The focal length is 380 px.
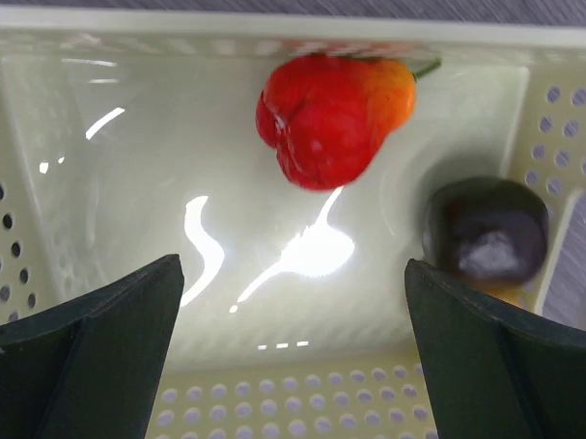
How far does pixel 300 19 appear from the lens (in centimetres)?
10.9

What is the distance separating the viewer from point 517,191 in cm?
18.4

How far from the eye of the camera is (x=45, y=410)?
7.0cm

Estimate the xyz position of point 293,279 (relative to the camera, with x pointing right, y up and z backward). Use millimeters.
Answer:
(0, -37, -233)

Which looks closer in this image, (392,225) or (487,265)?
(487,265)

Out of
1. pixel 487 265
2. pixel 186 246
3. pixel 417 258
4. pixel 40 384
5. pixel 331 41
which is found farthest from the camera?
pixel 417 258

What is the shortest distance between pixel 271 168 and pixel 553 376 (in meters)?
0.162

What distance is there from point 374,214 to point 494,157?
78mm

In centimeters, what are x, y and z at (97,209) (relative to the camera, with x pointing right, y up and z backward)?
(-10.4, 0.5, -20.2)

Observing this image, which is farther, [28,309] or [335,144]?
[28,309]

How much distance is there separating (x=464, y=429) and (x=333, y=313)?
0.500ft

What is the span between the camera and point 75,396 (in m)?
0.078

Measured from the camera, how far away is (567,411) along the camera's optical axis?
61 mm

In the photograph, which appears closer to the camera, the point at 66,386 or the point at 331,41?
the point at 66,386

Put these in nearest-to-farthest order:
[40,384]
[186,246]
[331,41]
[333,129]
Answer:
1. [40,384]
2. [331,41]
3. [333,129]
4. [186,246]

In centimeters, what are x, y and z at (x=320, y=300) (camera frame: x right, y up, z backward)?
(1.8, -5.2, -24.1)

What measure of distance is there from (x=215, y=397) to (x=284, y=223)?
0.114m

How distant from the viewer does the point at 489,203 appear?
0.180 metres

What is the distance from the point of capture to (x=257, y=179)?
20.6 cm

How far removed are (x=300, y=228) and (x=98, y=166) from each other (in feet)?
0.366

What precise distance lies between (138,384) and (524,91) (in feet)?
0.751

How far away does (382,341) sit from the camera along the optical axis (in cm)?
26.1

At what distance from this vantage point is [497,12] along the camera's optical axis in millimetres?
191
